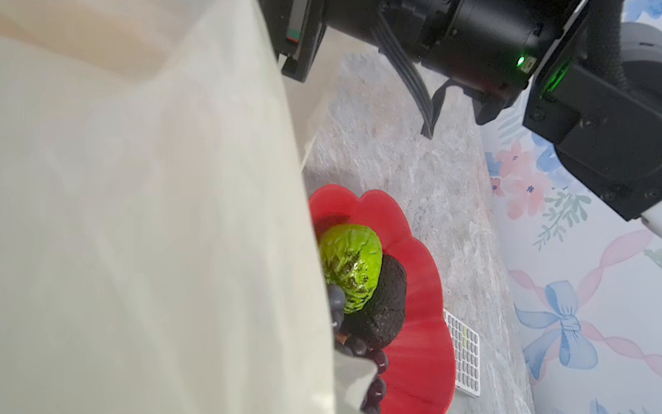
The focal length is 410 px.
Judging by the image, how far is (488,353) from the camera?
0.60 metres

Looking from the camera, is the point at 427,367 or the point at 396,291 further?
the point at 427,367

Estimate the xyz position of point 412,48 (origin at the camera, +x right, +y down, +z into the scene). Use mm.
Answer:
(38, -70, 189)

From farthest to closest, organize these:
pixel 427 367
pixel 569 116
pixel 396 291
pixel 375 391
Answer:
pixel 427 367 → pixel 396 291 → pixel 375 391 → pixel 569 116

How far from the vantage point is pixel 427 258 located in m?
0.43

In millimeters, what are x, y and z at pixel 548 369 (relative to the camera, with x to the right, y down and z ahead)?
(400, 279, 733)

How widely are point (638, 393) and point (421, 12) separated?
74.6 cm

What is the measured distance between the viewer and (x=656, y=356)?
62.7 cm

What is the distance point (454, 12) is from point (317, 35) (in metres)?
0.06

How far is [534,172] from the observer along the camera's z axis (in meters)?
0.78

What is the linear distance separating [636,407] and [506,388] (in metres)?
0.23

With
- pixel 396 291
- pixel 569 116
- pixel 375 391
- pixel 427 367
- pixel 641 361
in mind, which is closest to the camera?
pixel 569 116

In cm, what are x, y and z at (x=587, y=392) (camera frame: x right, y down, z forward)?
(44.6, 30.0, 68.8)

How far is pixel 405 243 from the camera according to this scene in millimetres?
417

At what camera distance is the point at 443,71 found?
0.20 m

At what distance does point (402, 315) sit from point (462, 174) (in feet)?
1.25

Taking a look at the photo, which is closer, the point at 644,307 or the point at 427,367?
the point at 427,367

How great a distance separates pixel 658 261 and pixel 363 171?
0.54m

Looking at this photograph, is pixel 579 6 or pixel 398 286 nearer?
pixel 579 6

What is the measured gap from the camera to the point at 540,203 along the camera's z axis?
766mm

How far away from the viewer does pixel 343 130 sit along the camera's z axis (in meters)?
0.45

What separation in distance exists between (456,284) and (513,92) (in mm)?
430

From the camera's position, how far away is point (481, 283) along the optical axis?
64.3 cm
